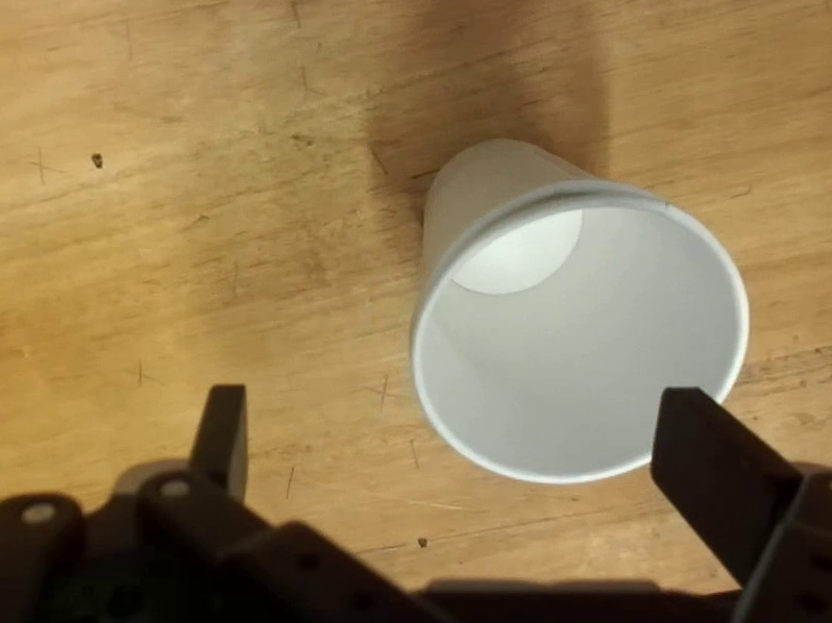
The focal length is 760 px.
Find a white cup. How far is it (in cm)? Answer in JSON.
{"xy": [582, 304], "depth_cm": 28.0}
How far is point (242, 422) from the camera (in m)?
0.141
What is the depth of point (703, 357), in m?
0.215
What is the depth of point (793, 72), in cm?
28.2
